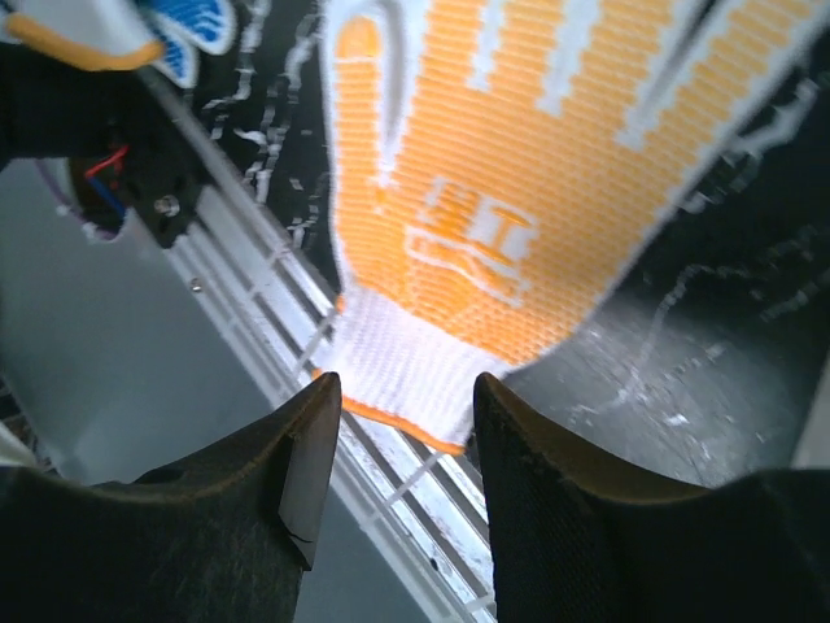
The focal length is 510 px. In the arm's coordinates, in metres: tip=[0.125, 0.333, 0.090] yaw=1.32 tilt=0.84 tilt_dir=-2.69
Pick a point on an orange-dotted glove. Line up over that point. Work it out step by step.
Orange-dotted glove: at (516, 142)
Going straight down, the gripper lands at: (498, 336)
Gap right in the image ≈ 0.003 m
Gap up in the image ≈ 0.071 m
Image right, in the arm's axes = (cos(yaw), sin(yaw)) = (cos(1.32), sin(1.32)) = (0.248, 0.969)
Image up, in the arm's axes = (-sin(yaw), cos(yaw)) = (-0.969, 0.248)
Move = gap right * image right + gap up * image up = 0.003 * (0.248, 0.969) + 0.071 * (-0.969, 0.248) = (-0.068, 0.021) m
Target = tip + move = (0.125, 0.333) + (-0.068, 0.021) = (0.057, 0.354) m
Distance to move = sqrt((-0.068)^2 + 0.021^2) = 0.071 m
Lined up before the move (within 0.02 m)? 0.071 >= 0.02, so no
